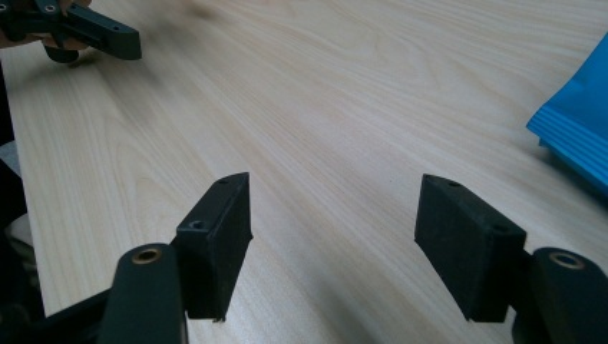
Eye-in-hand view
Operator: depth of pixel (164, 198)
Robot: It's 0.176m away.
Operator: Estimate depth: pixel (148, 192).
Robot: Approximately 0.181m.
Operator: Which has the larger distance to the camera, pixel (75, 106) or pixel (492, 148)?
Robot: pixel (75, 106)
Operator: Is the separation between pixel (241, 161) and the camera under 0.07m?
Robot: No.
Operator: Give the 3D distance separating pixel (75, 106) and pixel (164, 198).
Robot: roughly 0.152m
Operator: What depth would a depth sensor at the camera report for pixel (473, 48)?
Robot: It's about 0.186m away.
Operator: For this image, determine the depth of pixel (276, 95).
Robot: The depth is 0.203m.
